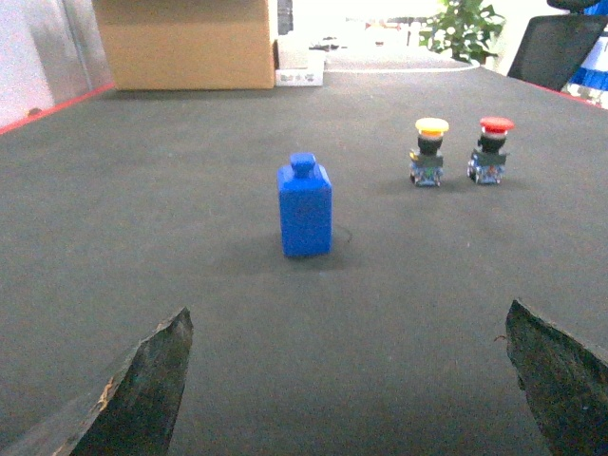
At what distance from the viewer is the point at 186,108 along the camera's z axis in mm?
900

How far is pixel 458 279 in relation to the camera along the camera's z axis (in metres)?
0.336

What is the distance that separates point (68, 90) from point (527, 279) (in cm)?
117.6

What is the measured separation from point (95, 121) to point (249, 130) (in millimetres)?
359

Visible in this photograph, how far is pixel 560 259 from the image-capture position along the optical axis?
35.7cm

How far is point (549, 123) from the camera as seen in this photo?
776 mm

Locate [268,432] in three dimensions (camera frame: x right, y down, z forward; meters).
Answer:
(-0.026, 0.117, 0.229)

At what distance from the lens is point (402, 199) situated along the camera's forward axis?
18.23 inches

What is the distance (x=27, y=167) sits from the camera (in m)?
0.588

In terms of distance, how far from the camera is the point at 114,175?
0.555m

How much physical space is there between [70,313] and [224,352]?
0.450 ft

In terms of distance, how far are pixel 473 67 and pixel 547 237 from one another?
129.7 centimetres

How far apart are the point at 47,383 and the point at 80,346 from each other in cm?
3.1

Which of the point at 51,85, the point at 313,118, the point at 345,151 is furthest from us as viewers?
the point at 51,85

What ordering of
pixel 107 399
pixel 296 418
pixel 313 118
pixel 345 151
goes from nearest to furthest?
pixel 107 399 → pixel 296 418 → pixel 345 151 → pixel 313 118

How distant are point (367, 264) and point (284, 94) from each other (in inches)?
31.66

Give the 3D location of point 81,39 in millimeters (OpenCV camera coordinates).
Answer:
(-662, -572, 1097)

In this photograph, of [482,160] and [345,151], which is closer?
[482,160]

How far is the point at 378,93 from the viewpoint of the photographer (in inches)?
41.16

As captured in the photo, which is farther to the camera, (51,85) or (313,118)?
(51,85)

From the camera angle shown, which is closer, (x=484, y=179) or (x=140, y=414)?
(x=140, y=414)

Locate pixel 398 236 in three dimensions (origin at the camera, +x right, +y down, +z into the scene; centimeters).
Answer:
(8.9, -0.2, 39.6)

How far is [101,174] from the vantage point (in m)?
0.560
